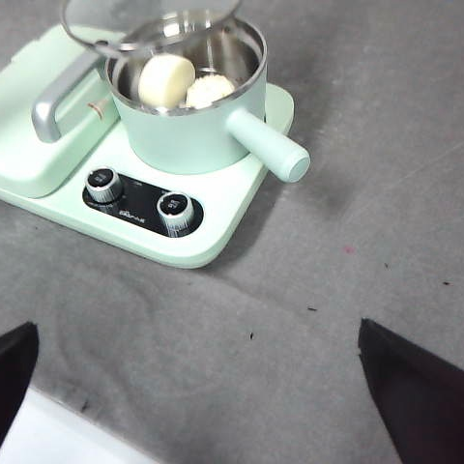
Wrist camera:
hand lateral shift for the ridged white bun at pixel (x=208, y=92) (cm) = right: 1.0
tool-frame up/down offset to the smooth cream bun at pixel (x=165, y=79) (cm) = up: 5.5
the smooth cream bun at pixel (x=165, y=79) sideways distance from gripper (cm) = left: 3.3
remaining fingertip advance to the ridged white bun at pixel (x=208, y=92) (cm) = 34.5
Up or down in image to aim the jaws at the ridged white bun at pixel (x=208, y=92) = up
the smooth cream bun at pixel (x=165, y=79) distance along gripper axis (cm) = 35.7
